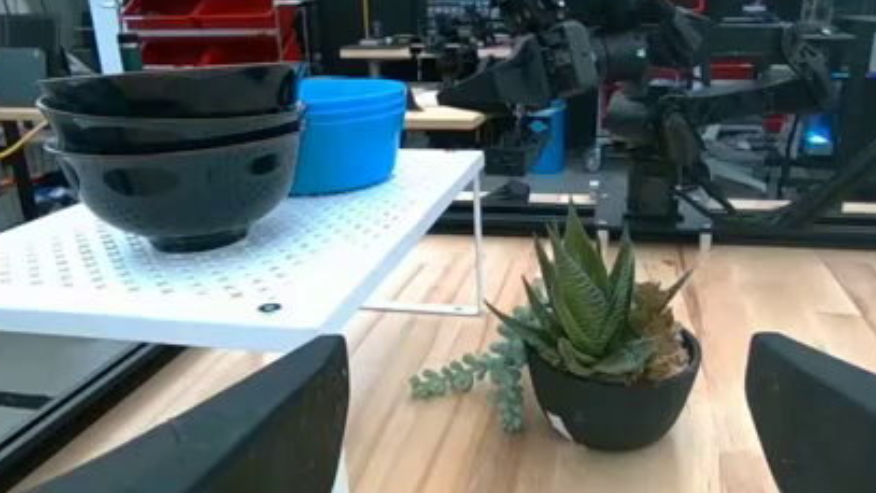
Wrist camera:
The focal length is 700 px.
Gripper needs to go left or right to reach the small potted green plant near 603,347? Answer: Right.
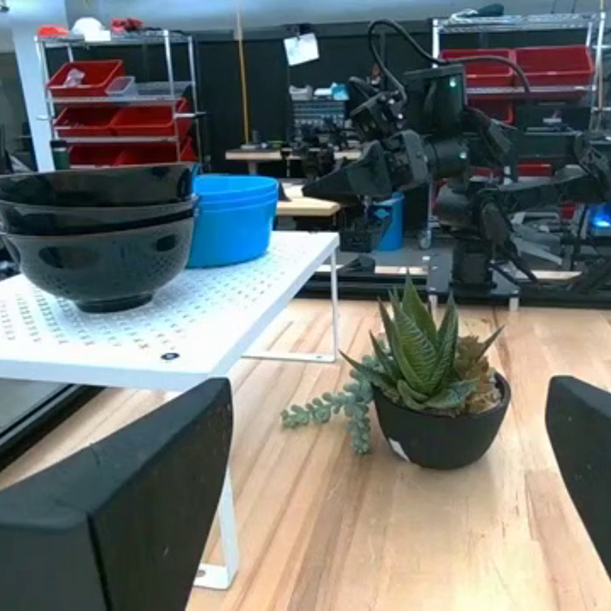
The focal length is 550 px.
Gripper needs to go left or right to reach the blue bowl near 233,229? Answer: Left.
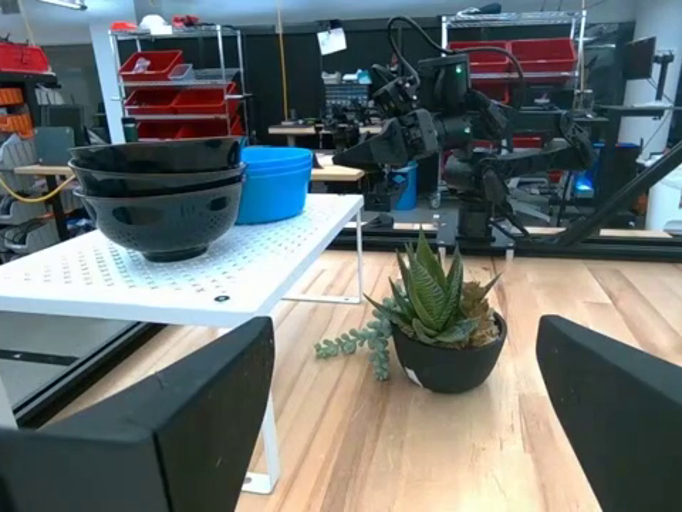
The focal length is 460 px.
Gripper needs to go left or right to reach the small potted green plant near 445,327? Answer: Right.
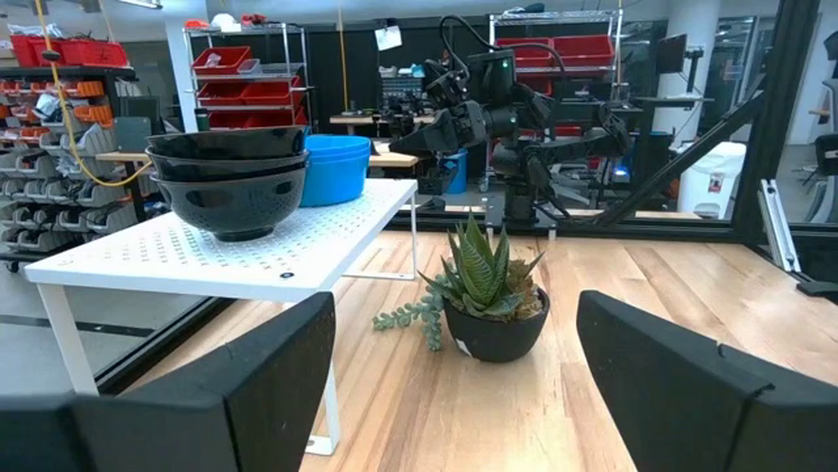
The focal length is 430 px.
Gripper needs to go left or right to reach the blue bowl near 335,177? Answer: Left.
